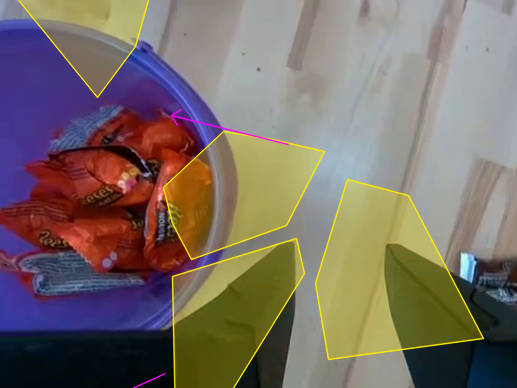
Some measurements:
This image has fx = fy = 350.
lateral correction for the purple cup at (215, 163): left
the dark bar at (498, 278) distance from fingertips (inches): 10
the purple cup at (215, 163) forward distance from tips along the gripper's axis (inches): 2
